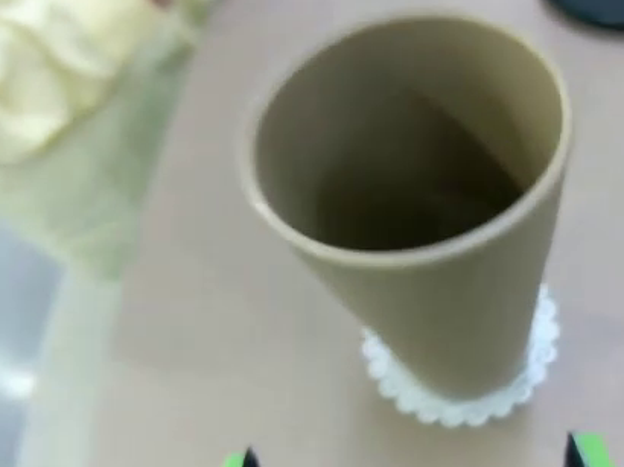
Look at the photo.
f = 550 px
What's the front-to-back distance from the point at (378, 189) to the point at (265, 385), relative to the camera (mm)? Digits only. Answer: 82
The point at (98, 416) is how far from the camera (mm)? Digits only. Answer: 317
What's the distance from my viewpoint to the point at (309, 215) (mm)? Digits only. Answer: 176
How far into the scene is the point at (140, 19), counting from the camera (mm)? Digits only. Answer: 441
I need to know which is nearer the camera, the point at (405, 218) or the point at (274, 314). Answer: point at (405, 218)
